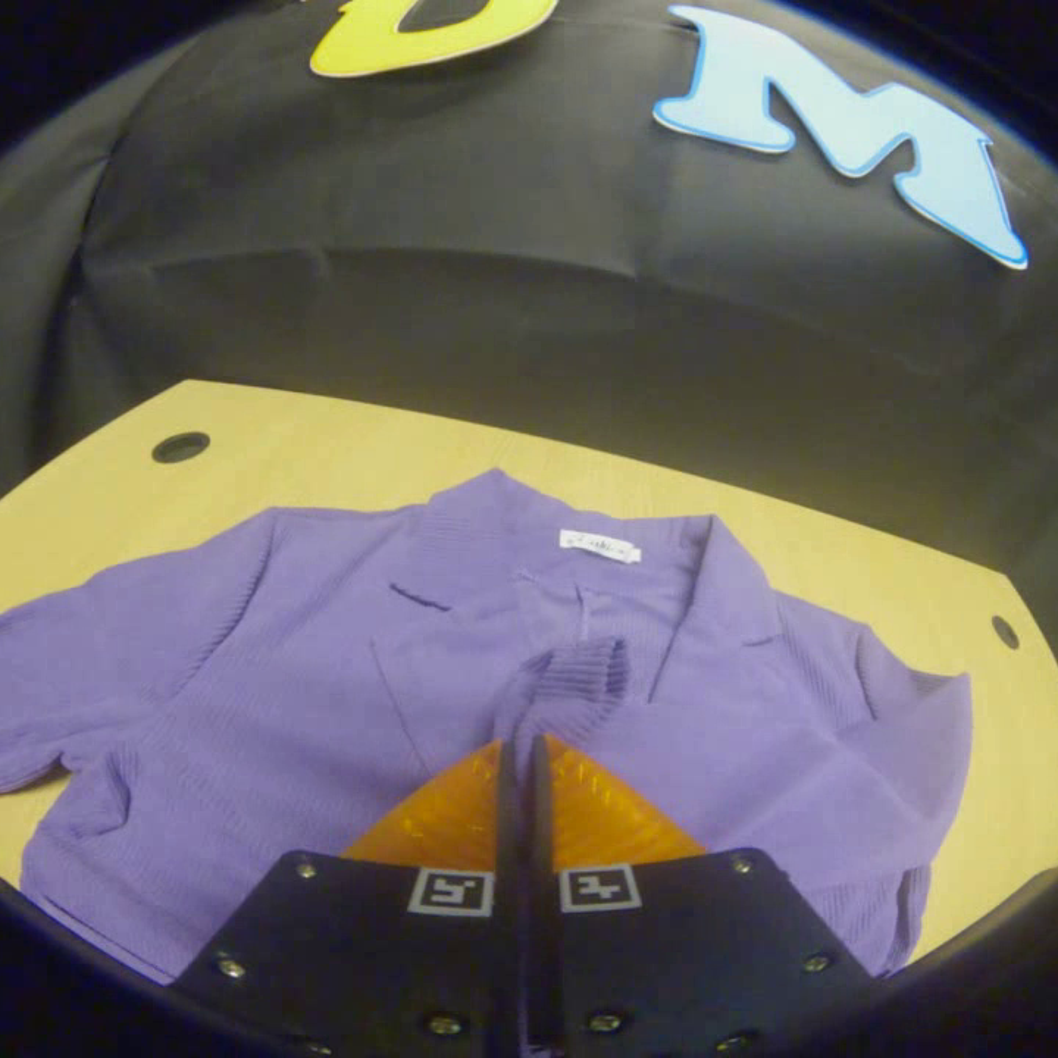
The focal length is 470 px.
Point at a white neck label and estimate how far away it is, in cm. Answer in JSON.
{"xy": [598, 545], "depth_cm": 28.9}
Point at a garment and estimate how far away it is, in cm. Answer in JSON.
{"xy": [282, 691], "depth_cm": 17.4}
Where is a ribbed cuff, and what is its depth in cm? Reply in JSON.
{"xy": [576, 688], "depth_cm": 17.6}
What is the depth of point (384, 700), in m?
0.183
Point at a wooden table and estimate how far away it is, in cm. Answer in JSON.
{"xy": [900, 588], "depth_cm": 31.6}
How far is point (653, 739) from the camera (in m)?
0.179
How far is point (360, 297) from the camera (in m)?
0.348
